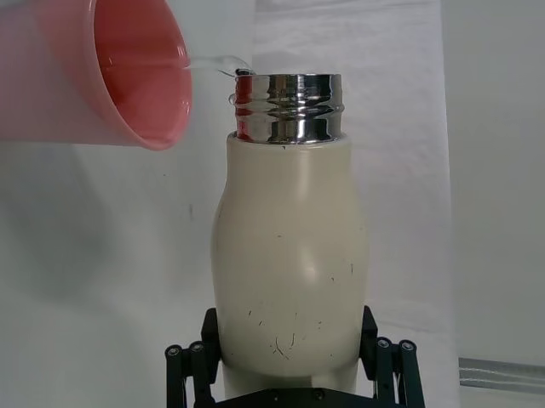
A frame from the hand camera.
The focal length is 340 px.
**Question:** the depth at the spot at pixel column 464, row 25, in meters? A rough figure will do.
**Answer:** 0.79 m

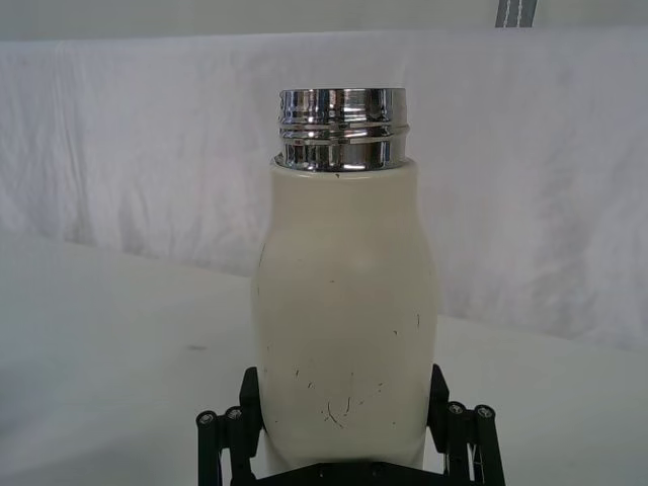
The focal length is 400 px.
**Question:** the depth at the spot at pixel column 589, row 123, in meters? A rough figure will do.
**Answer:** 0.41 m

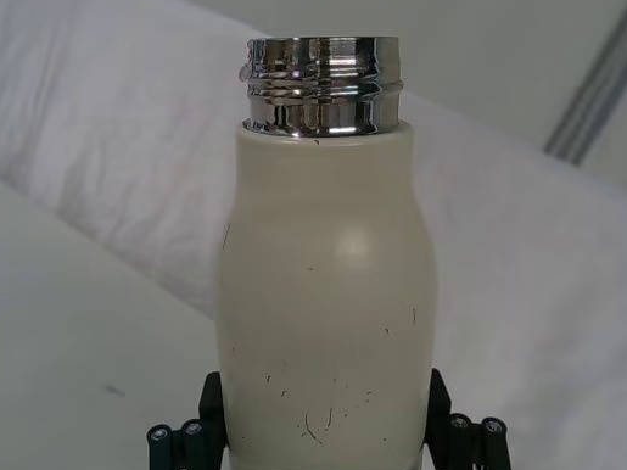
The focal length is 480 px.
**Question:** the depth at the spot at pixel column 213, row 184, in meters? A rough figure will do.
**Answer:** 0.59 m

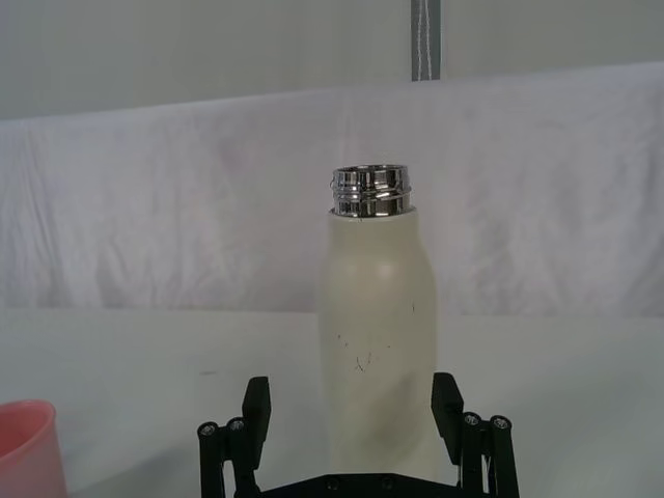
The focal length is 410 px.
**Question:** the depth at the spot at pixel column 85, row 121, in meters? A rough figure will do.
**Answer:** 0.65 m

